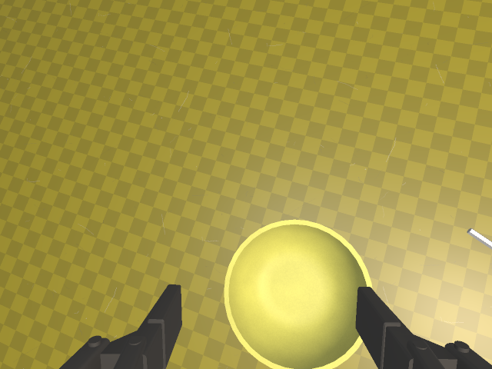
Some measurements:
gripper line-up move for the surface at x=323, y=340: Right by 0.037 m and down by 0.039 m
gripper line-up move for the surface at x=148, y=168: Left by 0.094 m and up by 0.063 m
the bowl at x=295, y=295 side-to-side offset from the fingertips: Right by 0.021 m
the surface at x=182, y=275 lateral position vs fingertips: Left by 0.061 m
